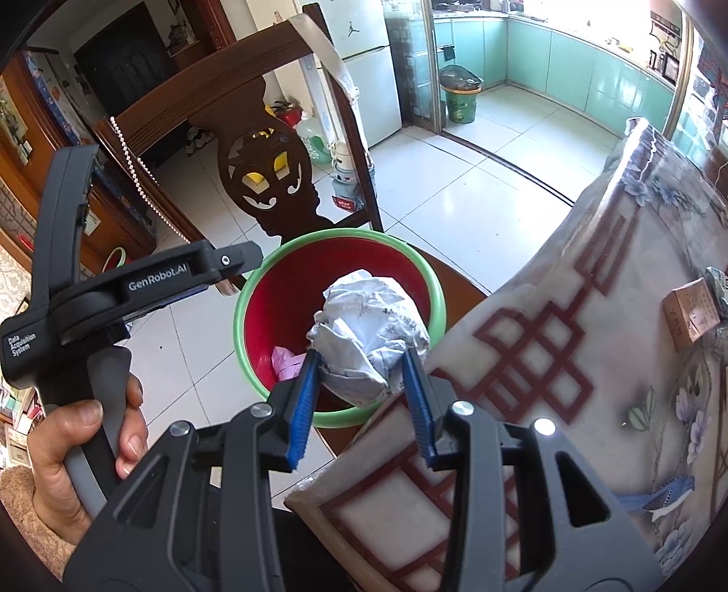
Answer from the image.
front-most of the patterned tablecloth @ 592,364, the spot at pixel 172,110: the patterned tablecloth @ 592,364
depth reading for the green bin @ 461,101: 1.44 m
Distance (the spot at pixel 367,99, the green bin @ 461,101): 0.63 m
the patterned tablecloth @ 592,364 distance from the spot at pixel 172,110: 0.58 m
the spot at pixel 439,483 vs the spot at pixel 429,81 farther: the spot at pixel 429,81
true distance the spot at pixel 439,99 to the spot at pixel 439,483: 1.80 m
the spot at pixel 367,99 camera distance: 1.31 m
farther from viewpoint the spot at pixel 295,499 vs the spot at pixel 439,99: the spot at pixel 439,99
